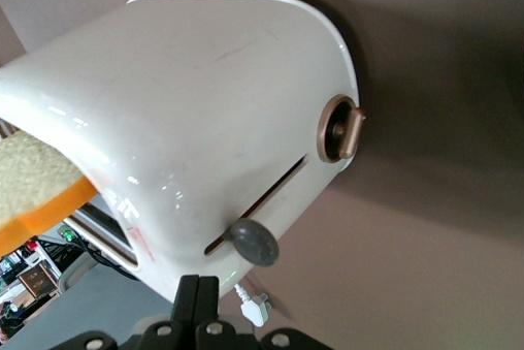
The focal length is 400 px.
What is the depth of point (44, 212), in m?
0.20
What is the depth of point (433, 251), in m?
0.29
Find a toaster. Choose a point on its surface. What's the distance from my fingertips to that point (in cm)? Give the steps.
Where the fingertips would meet: pixel (203, 289), depth ≈ 15.5 cm
Toaster: pixel (204, 107), depth ≈ 17.4 cm
Forward = object depth - fingertip depth = 17.4 - 15.5 = 1.9 cm
Right of the fingertips ≈ -0.1 cm
Down from the fingertips ≈ -7.3 cm
Straight-line distance = sqrt(forward^2 + right^2 + down^2) = sqrt(1.9^2 + (-0.1)^2 + (-7.3)^2) = 7.5 cm
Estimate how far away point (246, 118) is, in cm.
18.1
